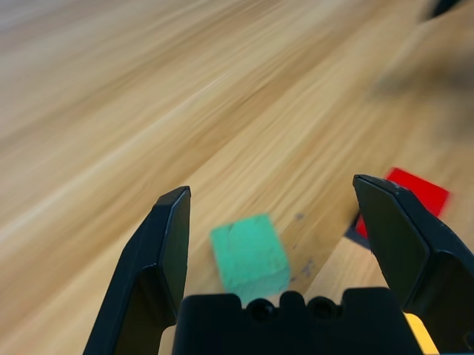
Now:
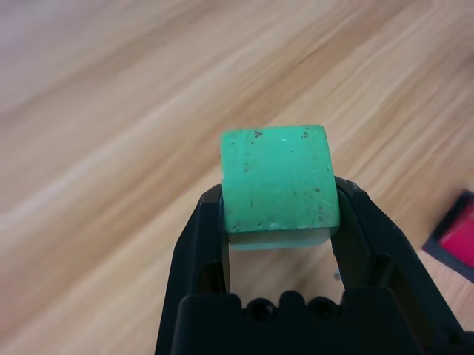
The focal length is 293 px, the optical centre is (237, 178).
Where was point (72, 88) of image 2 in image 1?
[47, 129]
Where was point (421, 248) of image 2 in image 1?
[344, 235]
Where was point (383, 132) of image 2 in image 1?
[312, 151]
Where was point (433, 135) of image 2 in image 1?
[349, 151]
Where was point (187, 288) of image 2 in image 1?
on the gripper
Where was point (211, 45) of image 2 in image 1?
[171, 89]
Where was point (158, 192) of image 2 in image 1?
[129, 211]
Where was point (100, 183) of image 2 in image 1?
[76, 207]
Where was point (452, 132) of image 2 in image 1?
[363, 148]
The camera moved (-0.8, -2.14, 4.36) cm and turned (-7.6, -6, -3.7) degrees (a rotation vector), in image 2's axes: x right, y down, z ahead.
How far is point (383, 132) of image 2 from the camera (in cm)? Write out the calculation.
Same point in image 1: (312, 151)
Lens distortion: small
Corrected for the turn = (312, 151) rotated by (7.6, 6, 3.7) degrees = (351, 116)
Parallax in x = 351 - 383 = -32 px
Pixels from centre = 351 - 237 = 114 px
Depth = (focal length * move right - pixels from centre * move ahead) / parallax = (293 * (-0.8) - 114 * 4.36) / (-32) = (-234.4 - 497.04) / (-32) = -731.44 / (-32) = 22.9 cm
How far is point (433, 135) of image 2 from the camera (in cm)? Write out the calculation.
Same point in image 1: (349, 151)
Lens distortion: small
Corrected for the turn = (349, 151) rotated by (7.6, 6, 3.7) degrees = (391, 118)
Parallax in x = 391 - 433 = -42 px
Pixels from centre = 391 - 237 = 154 px
Depth = (focal length * move right - pixels from centre * move ahead) / parallax = (293 * (-0.8) - 154 * 4.36) / (-42) = (-234.4 - 671.44) / (-42) = -905.84 / (-42) = 21.6 cm
